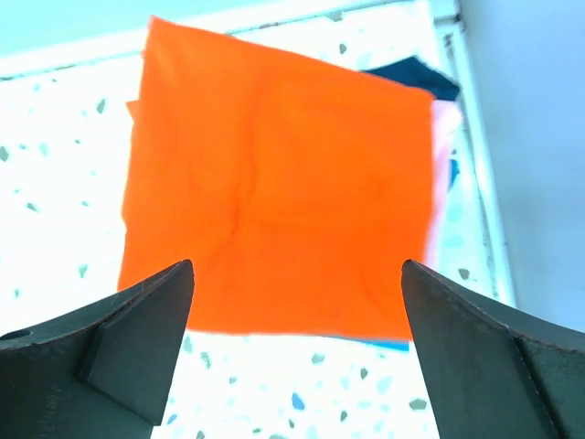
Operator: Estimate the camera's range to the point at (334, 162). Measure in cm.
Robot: 26.5 cm
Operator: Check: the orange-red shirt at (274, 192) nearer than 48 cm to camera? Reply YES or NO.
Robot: YES
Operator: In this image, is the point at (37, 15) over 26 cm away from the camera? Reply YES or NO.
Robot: YES
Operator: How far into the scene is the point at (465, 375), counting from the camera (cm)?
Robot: 9.2 cm
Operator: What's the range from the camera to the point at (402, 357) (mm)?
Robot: 366 mm
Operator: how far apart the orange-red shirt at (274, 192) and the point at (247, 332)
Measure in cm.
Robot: 10.0 cm
